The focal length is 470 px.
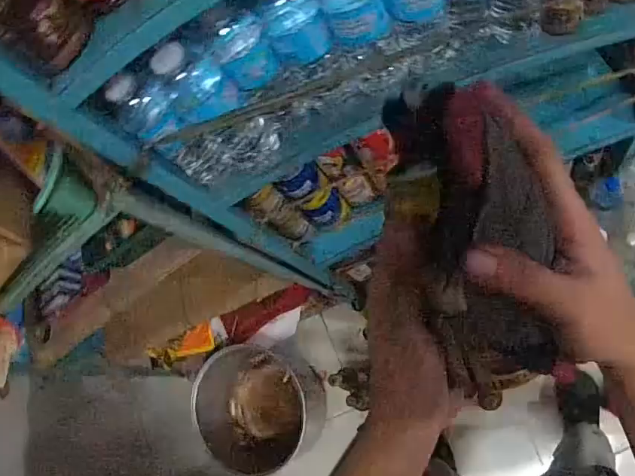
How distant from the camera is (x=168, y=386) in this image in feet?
4.04

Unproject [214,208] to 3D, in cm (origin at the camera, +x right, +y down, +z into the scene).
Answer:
(-13.8, -4.2, 60.7)

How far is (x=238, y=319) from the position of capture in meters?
1.28

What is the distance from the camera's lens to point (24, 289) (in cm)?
56.4

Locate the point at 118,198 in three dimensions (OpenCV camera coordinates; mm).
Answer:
(-241, -55, 521)

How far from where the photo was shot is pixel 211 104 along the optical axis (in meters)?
0.46

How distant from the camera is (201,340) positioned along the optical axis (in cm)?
124.3

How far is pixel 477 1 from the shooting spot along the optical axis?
0.44m

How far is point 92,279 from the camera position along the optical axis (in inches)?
31.19

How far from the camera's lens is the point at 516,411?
971 millimetres

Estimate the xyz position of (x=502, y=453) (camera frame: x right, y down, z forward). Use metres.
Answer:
(0.448, 0.538, 0.996)

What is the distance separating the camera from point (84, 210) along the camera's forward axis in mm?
505
